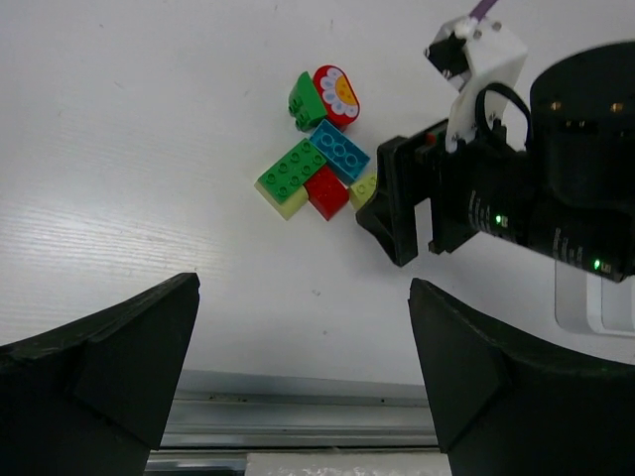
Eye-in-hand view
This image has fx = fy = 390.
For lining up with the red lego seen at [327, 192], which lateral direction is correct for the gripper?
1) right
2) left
1) right
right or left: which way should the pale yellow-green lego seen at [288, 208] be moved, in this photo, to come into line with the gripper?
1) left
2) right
2) right
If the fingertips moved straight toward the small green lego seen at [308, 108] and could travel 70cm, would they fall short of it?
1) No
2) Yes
1) No
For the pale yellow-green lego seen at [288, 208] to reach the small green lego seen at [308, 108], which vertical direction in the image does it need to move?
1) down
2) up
2) up
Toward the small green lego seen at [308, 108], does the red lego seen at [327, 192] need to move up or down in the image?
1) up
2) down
1) up
